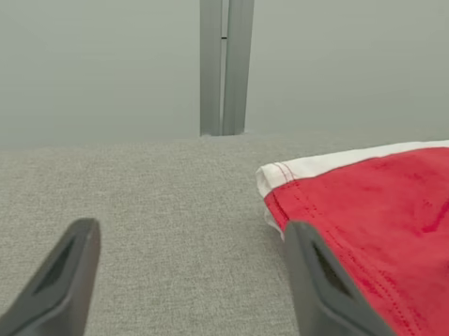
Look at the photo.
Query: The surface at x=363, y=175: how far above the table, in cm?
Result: 4.3 cm.
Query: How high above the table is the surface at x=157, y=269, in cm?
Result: 0.0 cm.
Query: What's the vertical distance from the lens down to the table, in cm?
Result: 18.8 cm.
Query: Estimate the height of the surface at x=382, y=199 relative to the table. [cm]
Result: 3.9 cm.
